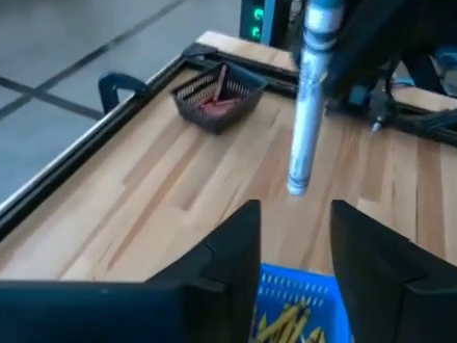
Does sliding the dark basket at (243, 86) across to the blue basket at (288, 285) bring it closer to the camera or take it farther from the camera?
Closer.
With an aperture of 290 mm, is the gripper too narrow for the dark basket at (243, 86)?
Nope.
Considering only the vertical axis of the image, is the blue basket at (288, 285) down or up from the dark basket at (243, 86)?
Down.
